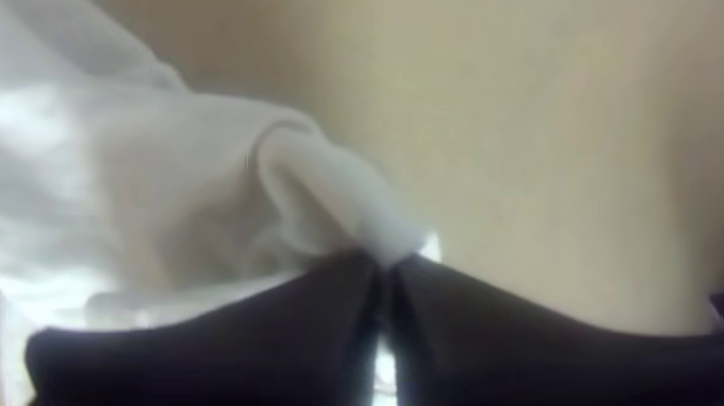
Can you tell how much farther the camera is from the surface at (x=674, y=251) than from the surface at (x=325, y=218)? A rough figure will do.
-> 6 centimeters
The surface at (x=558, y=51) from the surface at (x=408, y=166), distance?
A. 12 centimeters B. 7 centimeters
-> B
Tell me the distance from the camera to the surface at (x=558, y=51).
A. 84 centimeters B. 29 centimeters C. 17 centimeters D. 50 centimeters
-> C
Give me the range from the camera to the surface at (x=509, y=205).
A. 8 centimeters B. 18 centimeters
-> B
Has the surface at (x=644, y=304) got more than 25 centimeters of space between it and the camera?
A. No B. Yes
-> A
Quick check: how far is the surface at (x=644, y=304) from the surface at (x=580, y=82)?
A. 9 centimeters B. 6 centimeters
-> A
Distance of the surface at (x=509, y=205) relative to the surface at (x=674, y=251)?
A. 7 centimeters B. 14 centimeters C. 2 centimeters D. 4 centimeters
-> A
